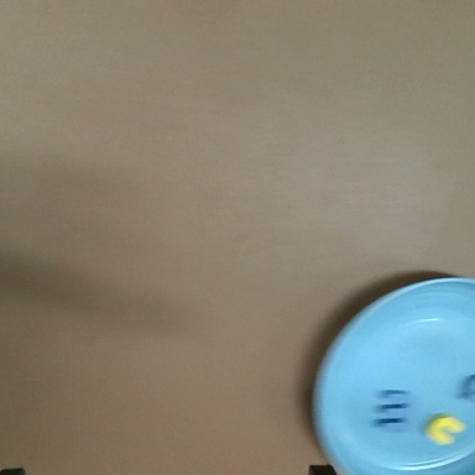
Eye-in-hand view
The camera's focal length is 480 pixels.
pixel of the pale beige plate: No pale beige plate visible
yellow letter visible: YES
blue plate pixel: (437, 389)
